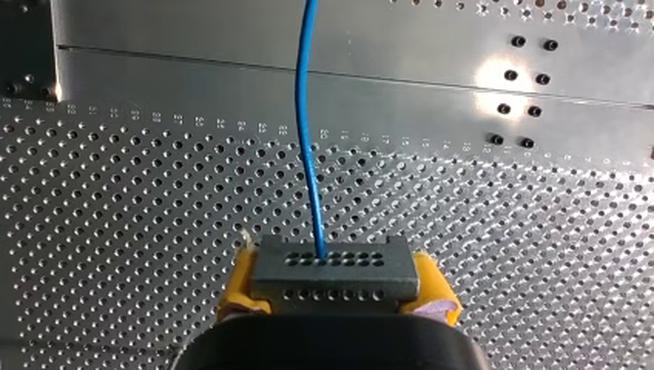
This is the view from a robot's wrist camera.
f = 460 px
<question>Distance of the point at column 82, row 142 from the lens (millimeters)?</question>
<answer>Looks like 448 millimeters.</answer>
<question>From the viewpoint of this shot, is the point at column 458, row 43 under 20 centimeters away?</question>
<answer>No.</answer>
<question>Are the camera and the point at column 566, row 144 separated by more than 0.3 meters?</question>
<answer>Yes.</answer>
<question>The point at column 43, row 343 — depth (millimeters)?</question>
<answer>About 518 millimeters.</answer>
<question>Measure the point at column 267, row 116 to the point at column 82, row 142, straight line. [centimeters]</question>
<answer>That's roughly 18 centimeters.</answer>
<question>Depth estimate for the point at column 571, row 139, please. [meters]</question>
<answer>That's 0.45 meters.</answer>
